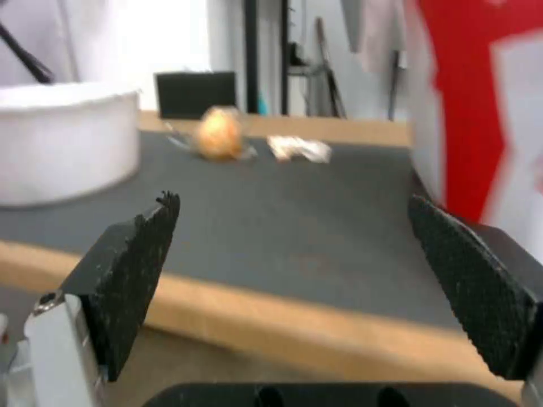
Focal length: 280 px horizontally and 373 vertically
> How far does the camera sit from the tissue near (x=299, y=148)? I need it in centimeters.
About 47.7cm.
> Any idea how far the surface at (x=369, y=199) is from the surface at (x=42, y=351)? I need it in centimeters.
Looks like 34.3cm.
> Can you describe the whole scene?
Two black gripper fingers reach in from the lower corners in front of a dark grey table with light wood edging. A round white container is on the left, a large red and white object is on the right, and a small orange-tan roundish item and a crumpled white thing lie near the far edge. The background is bright and blurry, with a dark rectangular object and some upright poles.
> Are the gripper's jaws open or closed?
The gripper's jaws are open, with a wide gap between them.
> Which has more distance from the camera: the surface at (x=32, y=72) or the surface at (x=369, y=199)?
The surface at (x=32, y=72), it's more distant.
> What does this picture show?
A robot gripper's view of a dark grey tabletop with wooden edges and a few objects on it.
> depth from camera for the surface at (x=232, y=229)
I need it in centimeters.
It's about 30.0cm away.
